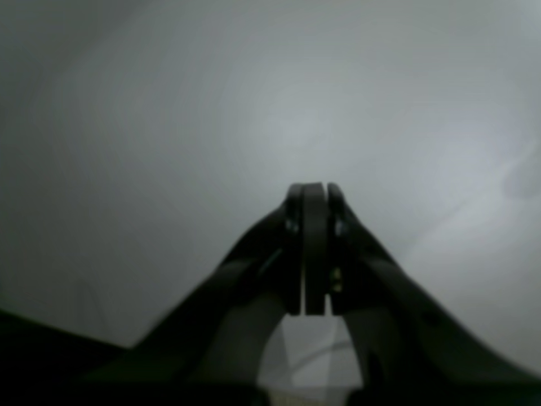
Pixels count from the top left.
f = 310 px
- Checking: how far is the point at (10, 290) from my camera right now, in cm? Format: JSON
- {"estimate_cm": 28.4}
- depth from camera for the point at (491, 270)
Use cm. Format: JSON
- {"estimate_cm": 17.3}
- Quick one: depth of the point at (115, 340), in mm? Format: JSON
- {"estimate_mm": 248}
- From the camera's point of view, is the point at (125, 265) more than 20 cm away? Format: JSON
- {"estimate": true}
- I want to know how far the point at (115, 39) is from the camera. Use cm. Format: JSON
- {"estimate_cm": 28.9}
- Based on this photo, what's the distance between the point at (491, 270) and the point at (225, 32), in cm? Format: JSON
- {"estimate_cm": 26.7}
